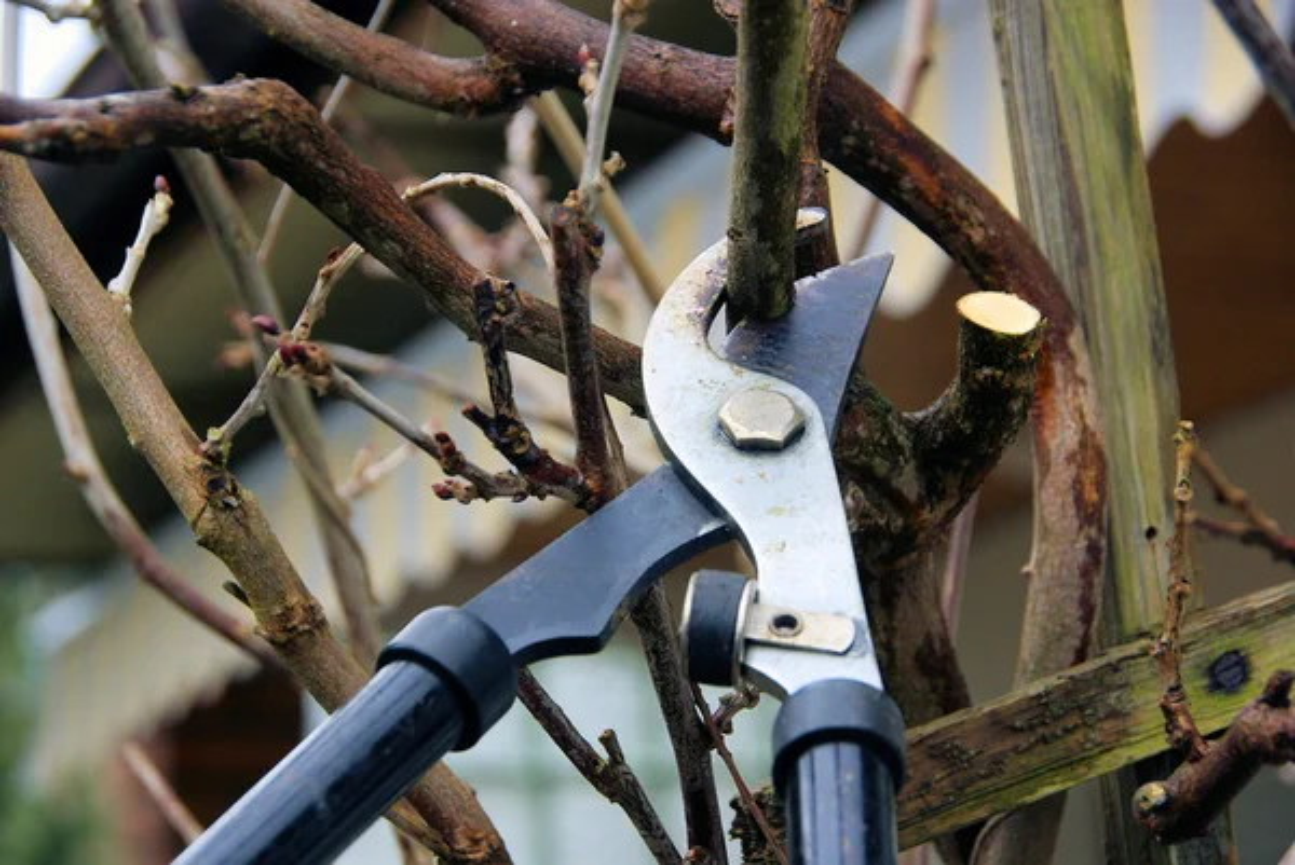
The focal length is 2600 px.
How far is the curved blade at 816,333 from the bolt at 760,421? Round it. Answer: Somewhere around 3 centimeters.
